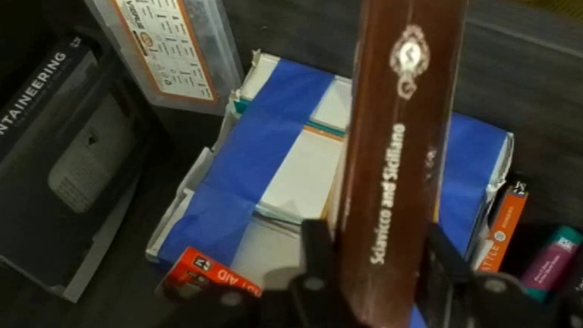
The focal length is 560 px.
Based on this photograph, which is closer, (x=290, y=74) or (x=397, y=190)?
(x=397, y=190)

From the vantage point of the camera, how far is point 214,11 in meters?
0.41

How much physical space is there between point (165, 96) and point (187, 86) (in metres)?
0.04

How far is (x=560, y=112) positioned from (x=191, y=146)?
0.37 metres

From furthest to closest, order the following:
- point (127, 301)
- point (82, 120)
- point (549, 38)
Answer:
point (127, 301)
point (82, 120)
point (549, 38)

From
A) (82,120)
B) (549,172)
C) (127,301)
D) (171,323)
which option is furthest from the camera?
(127,301)

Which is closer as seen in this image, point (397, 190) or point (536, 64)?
point (397, 190)

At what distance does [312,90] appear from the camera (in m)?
0.43

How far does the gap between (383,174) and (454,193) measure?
243 mm

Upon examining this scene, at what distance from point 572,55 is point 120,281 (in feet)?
1.60

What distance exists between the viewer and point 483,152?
39.4 cm

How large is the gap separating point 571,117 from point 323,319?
1.055ft

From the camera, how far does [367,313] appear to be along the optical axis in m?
0.16

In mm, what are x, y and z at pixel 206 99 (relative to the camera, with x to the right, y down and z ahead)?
(-76, -57, 499)

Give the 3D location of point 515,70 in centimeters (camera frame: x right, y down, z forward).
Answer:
(14.0, -5.8, 35.8)

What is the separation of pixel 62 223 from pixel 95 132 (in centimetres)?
9.8

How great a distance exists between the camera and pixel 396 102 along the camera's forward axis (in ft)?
0.49

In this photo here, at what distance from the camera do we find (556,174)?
423mm

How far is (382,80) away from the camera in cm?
15.0

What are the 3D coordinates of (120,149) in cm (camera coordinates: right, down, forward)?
(-18.3, -1.5, 59.2)

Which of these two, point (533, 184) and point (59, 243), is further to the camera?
point (59, 243)

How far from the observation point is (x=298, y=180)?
1.302 ft

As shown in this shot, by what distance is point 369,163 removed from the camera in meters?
0.15
